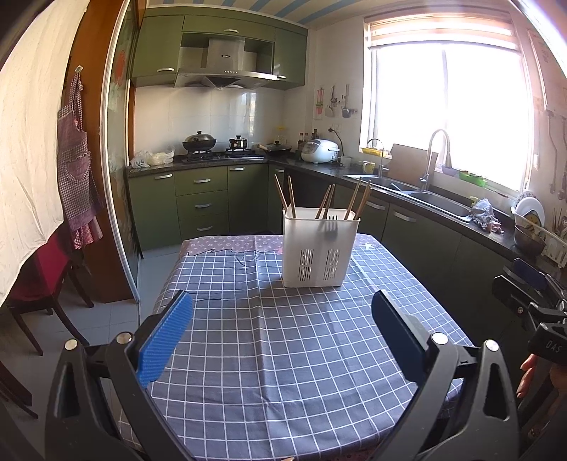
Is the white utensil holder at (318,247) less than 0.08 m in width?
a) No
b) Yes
a
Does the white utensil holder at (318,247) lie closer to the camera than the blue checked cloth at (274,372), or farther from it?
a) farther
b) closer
a
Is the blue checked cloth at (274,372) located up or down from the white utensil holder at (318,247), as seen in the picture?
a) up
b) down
b
